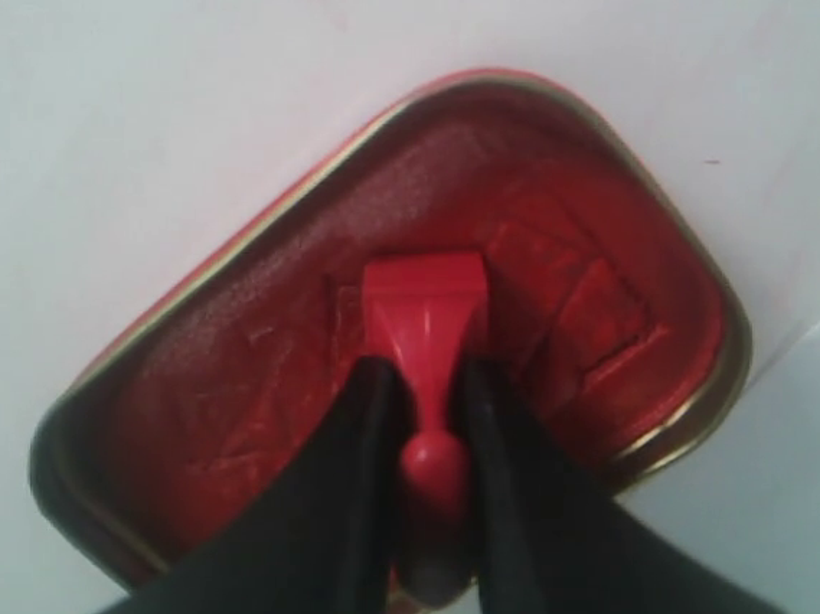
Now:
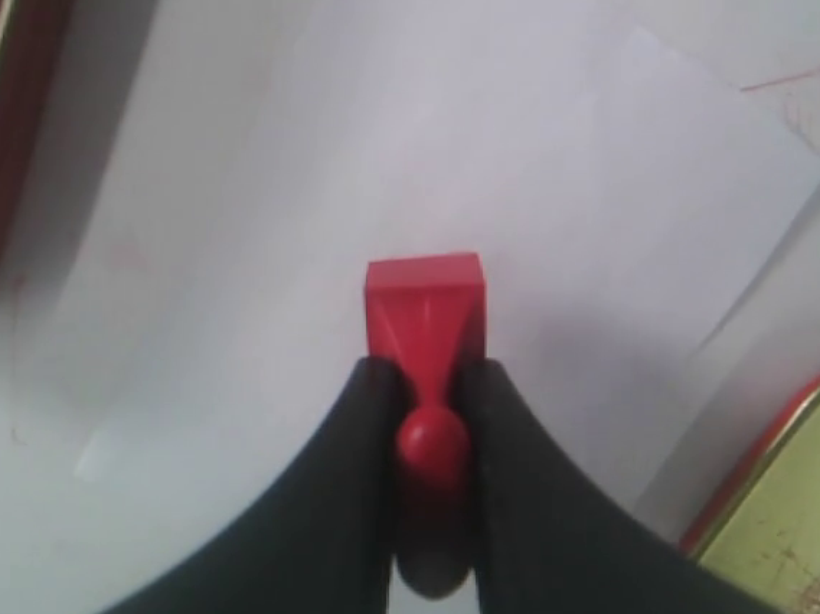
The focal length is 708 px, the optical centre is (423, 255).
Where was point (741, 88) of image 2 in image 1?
out of view
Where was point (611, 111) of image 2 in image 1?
out of view
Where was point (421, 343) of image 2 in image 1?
moved
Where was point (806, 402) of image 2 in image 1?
out of view
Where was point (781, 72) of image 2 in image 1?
out of view
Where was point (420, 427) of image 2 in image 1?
moved
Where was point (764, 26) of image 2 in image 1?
out of view
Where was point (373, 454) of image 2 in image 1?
on the gripper
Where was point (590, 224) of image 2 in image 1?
out of view
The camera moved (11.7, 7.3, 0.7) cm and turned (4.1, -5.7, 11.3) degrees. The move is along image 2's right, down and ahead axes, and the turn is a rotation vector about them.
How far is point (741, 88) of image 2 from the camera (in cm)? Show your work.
In image 1: out of view, so can't triangulate
Depth by eye ≈ 15.1 cm
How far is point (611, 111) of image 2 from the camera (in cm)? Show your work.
In image 1: out of view, so can't triangulate
Depth by eye ≈ 15.2 cm
